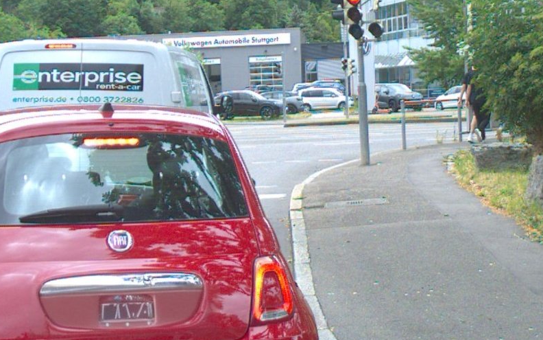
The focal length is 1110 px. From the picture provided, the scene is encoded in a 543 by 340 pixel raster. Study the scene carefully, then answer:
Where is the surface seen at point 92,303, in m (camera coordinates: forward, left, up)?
(4.09, 0.66, -0.46)

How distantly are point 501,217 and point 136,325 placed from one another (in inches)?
311

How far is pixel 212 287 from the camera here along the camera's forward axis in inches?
164

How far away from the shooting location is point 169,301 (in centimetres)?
409

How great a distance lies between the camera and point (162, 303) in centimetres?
413

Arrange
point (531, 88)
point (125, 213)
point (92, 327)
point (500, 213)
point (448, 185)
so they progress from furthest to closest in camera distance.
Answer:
point (531, 88)
point (448, 185)
point (500, 213)
point (125, 213)
point (92, 327)

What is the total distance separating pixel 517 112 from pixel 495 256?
31.1 feet

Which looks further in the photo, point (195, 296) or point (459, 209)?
point (459, 209)

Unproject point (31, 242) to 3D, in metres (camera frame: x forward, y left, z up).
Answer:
(4.14, 0.89, -0.26)

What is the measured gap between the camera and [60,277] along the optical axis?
4.06 metres

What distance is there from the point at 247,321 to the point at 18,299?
2.74ft

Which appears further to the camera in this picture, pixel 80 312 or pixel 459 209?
pixel 459 209

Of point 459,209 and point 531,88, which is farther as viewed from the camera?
point 531,88

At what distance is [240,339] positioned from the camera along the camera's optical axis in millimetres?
4121

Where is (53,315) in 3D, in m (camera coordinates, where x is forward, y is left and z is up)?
(4.00, 0.78, -0.49)

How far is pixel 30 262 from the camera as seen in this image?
13.4 ft

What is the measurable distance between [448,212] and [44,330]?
8.47 m

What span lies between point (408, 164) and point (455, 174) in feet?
8.16

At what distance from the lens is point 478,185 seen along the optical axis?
14.5 meters

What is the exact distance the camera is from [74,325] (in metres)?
4.05

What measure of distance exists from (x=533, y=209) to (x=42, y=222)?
7.85 meters

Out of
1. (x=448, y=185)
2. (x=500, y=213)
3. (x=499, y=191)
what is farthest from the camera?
(x=448, y=185)

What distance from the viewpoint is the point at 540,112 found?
59.9 feet
